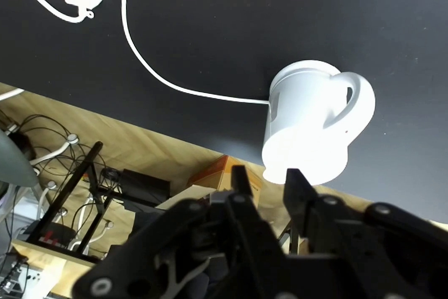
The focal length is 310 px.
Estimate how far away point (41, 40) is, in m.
0.652
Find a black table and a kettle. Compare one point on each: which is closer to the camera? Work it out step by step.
Black table: at (201, 37), depth ≈ 55.8 cm
Kettle: at (308, 122), depth ≈ 42.8 cm
Compare the depths: 42.8 < 55.8
Closer: kettle
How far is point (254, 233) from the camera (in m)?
0.098
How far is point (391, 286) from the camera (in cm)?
7.4
